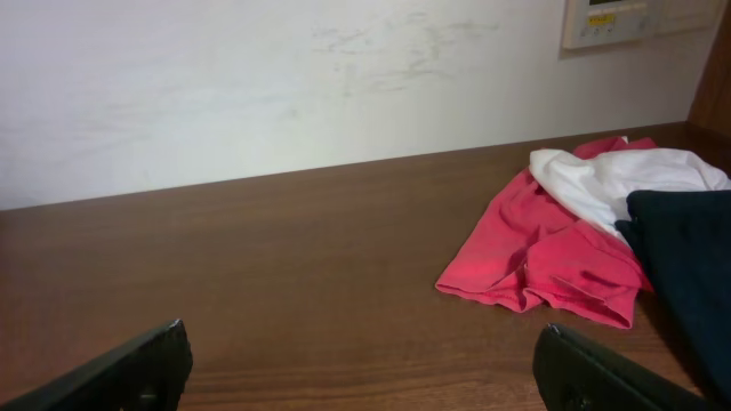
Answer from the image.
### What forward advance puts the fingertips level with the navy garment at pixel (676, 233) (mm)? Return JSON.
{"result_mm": 228}

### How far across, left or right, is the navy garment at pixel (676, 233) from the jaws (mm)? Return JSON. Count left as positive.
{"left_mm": -289}

